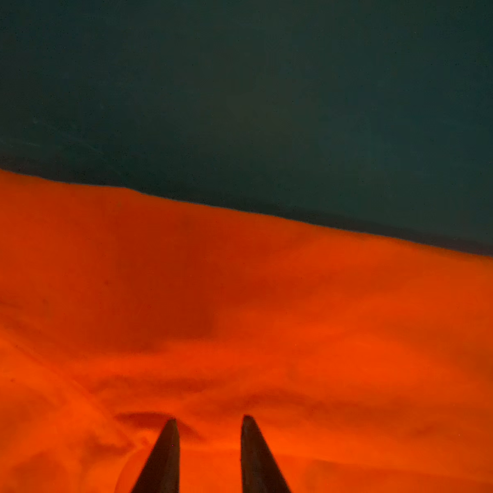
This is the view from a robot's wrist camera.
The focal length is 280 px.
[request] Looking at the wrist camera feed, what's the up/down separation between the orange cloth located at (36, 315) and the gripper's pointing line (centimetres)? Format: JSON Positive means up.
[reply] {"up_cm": 1.5}
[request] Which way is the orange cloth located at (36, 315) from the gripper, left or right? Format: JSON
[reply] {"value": "left"}
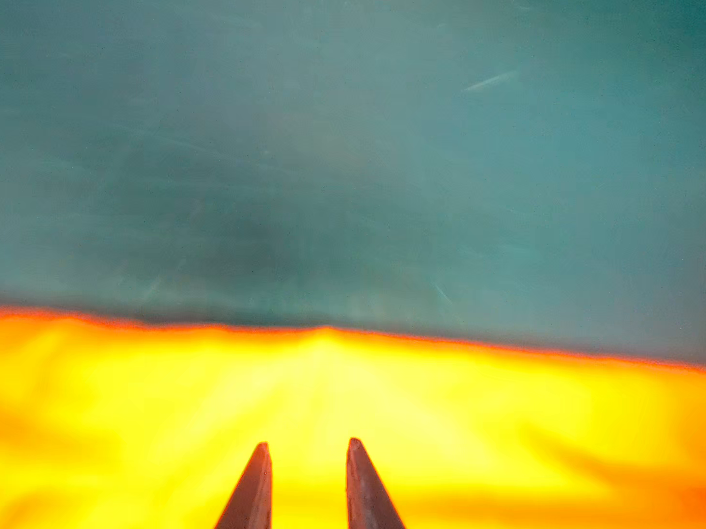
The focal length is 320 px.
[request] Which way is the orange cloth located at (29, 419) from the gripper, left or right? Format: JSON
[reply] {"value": "left"}
